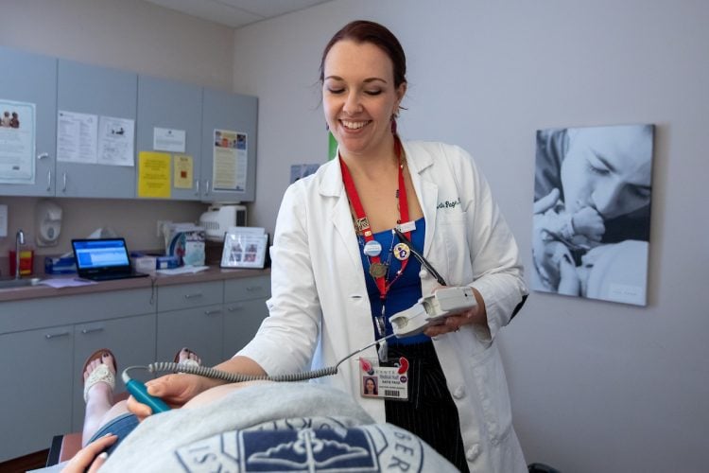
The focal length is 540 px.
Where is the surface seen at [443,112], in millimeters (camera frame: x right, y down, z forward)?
(476, -663, 2893)

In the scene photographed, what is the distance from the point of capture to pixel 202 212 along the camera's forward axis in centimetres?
404

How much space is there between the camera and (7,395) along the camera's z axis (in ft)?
8.25

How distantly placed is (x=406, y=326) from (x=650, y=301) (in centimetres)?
160

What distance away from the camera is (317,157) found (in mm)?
3590

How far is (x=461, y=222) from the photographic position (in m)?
1.29

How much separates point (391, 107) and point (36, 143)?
2.29 m

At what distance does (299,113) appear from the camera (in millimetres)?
3689

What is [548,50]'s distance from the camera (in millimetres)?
2484

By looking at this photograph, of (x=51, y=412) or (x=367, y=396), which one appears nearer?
(x=367, y=396)

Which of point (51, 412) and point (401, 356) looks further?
point (51, 412)

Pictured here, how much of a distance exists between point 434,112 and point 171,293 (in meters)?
1.79

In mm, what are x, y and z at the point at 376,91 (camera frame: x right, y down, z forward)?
(51, -332, 1240)

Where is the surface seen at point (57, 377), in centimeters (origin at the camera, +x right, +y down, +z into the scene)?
(-146, 70, 267)

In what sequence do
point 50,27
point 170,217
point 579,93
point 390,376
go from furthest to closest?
point 170,217 → point 50,27 → point 579,93 → point 390,376

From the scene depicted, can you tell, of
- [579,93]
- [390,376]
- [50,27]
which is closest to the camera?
[390,376]

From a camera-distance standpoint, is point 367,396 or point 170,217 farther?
point 170,217

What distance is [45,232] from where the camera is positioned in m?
3.14

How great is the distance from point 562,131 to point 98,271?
2.51 m

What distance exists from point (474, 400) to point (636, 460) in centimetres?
155

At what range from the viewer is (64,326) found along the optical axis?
2.68 metres

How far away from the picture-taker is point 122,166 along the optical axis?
3.18 m

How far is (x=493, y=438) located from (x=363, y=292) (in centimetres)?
44
